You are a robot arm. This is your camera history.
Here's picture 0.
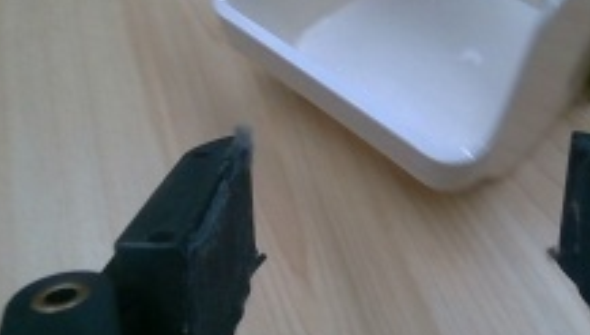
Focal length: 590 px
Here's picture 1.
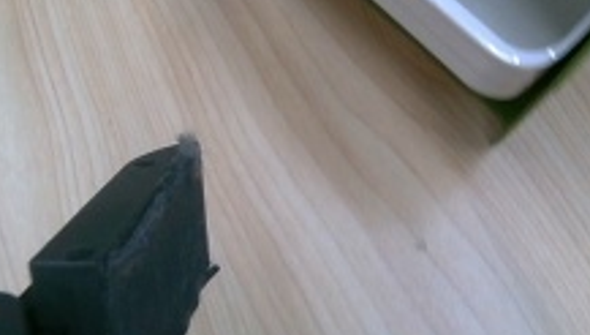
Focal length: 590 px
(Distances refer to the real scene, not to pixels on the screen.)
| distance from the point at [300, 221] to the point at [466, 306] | 2.5 in |
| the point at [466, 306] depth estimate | 7.7 in |
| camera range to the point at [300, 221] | 7.9 in |
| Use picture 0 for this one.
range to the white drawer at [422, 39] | 11.8 in |
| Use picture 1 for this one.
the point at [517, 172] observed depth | 8.6 in |
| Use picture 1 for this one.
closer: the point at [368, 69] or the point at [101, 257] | The point at [101, 257] |
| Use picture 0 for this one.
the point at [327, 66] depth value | 11.5 in |
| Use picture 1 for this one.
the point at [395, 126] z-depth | 8.7 in |
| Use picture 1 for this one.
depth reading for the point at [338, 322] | 7.4 in |
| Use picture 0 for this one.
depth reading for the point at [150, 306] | 2.9 in |
